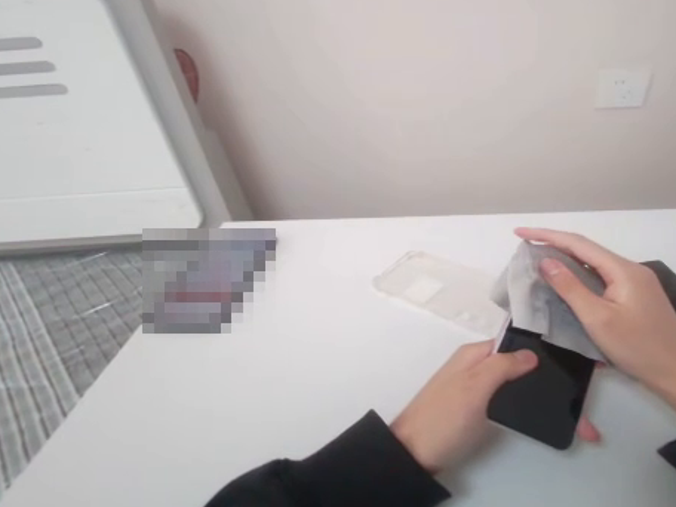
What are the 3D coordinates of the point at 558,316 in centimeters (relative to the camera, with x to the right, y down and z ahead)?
(14.7, 5.5, 31.4)

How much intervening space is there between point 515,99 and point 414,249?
0.501 m

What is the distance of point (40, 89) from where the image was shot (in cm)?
69.4

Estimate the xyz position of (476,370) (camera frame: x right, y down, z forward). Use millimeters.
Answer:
(81, 86, 285)

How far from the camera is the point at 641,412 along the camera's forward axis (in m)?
0.347

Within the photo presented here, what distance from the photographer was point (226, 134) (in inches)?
34.71

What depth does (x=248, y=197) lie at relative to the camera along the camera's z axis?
1008 mm

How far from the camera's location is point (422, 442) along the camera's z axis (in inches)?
10.99

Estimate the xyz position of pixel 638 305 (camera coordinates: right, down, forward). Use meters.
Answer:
(0.179, 0.042, 0.271)

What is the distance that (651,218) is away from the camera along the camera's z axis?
0.508 meters

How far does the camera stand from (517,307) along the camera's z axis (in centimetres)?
30.4

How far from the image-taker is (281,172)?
95.1 centimetres

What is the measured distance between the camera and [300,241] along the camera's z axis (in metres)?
0.583
